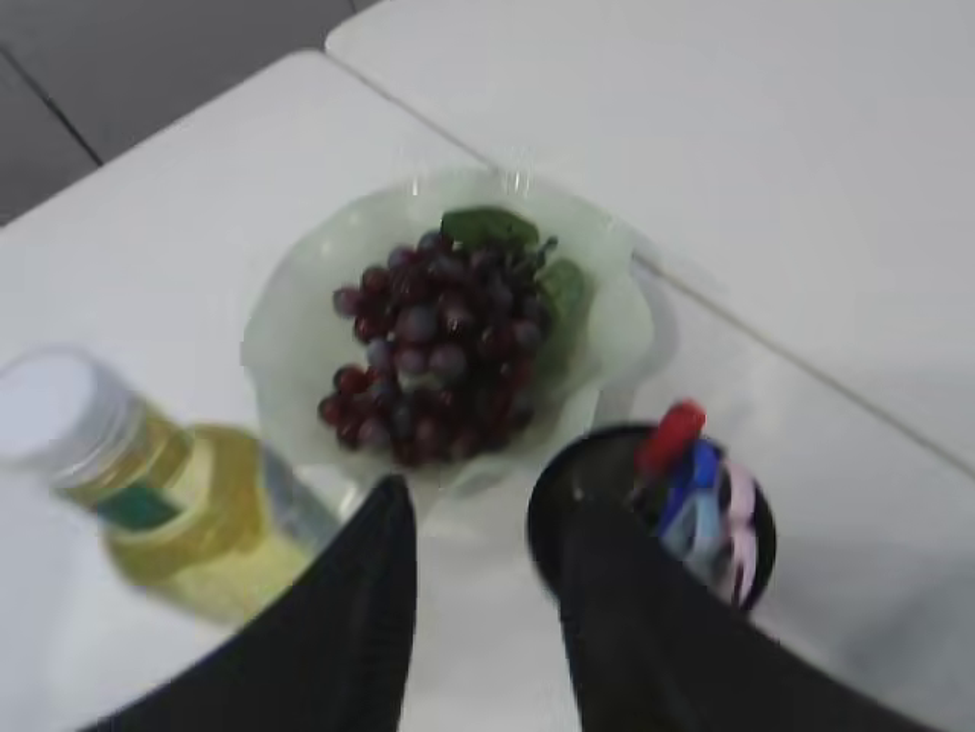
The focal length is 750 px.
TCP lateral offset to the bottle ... left: 9.1 centimetres
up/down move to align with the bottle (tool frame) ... down: 9.1 centimetres
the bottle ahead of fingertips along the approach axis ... 10.9 centimetres
